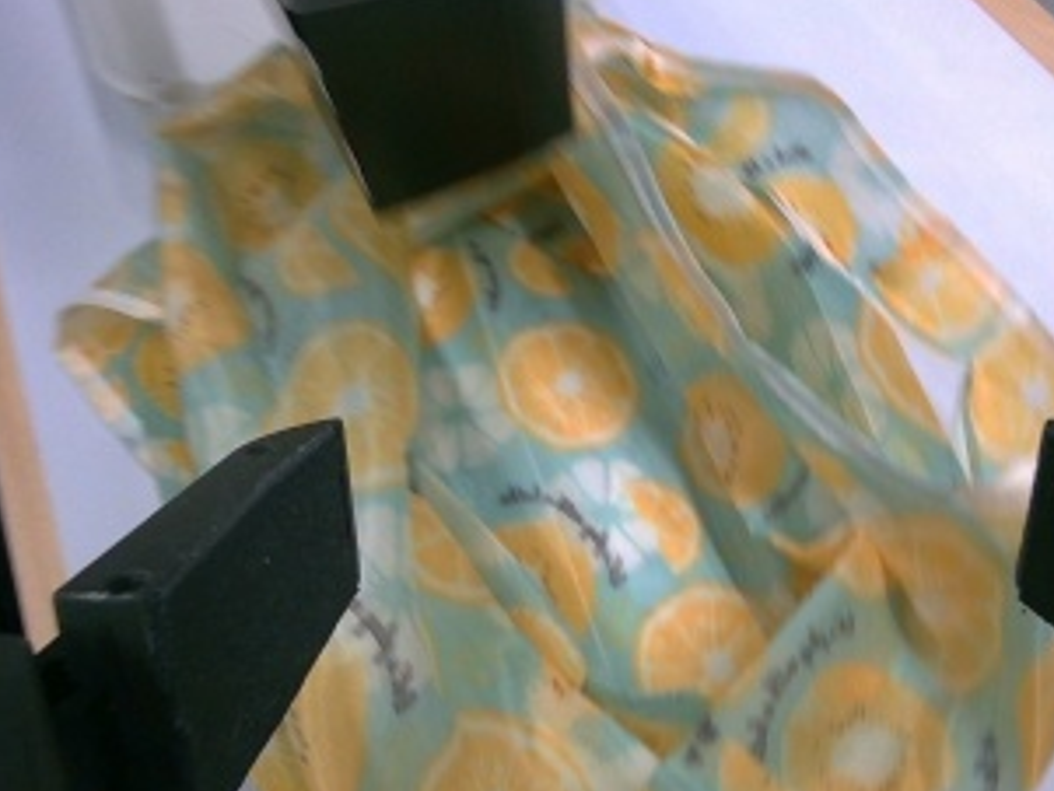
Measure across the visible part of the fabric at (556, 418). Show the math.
True size ≈ 29.8 cm
Opposite edges: (106, 418), (1045, 418)
Size in pixels = 1045 - 106 = 939 px
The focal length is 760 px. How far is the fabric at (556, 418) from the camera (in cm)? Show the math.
Depth = focal length × true size / size in pixels = 760 × 29.8 / 939 = 24.1 cm
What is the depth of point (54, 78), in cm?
31.0
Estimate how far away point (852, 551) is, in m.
0.21
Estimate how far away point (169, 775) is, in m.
0.06
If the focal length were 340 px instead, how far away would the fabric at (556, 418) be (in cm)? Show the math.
Depth = focal length × true size / size in pixels = 340 × 29.8 / 939 = 10.8 cm
